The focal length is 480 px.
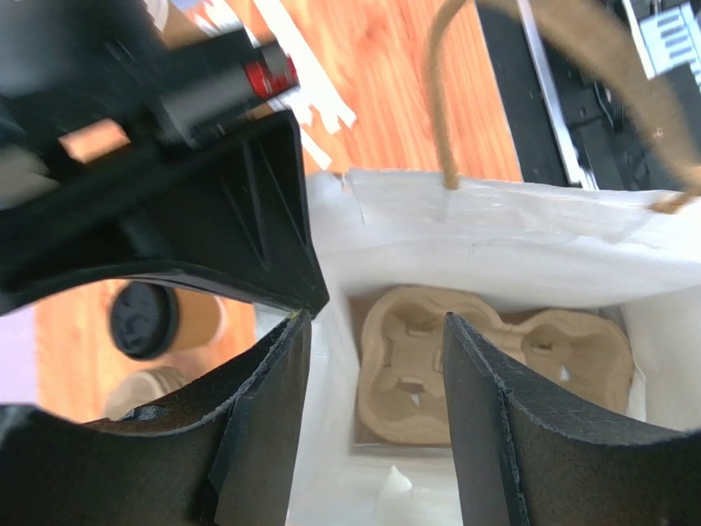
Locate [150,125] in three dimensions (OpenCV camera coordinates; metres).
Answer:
(-0.047, -0.033, 0.115)

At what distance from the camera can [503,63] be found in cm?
45.7

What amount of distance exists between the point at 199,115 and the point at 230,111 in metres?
0.01

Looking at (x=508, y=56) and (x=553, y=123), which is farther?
(x=508, y=56)

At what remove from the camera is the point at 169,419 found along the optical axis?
7.2cm

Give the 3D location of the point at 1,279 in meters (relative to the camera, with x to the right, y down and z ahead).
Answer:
(-0.068, 0.003, 0.095)

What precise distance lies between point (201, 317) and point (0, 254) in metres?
0.44

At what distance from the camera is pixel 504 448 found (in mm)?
75

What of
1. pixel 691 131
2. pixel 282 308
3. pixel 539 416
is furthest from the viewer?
pixel 691 131

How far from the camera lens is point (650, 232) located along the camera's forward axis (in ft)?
0.61

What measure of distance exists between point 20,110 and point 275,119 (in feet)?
0.24

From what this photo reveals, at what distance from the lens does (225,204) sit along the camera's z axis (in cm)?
15.1

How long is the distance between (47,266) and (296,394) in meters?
0.06

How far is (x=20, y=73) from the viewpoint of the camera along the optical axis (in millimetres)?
100

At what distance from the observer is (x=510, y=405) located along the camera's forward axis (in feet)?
0.26

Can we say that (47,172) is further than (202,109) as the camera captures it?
No

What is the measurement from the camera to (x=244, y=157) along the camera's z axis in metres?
0.14

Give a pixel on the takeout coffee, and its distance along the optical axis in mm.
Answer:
(166, 320), 474 mm
